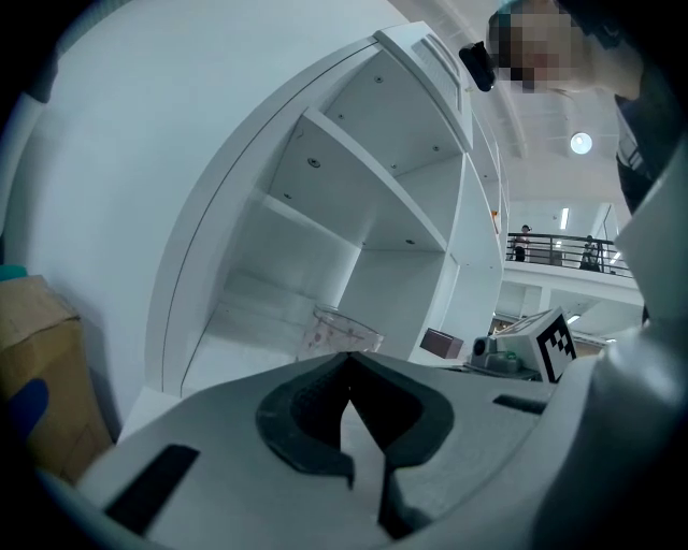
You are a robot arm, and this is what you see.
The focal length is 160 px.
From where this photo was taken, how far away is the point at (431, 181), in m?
0.307
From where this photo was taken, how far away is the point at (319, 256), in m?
0.392
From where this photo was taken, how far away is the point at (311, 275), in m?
0.387
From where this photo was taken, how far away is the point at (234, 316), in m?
0.247
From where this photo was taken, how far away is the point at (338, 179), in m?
0.172
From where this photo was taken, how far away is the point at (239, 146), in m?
0.079
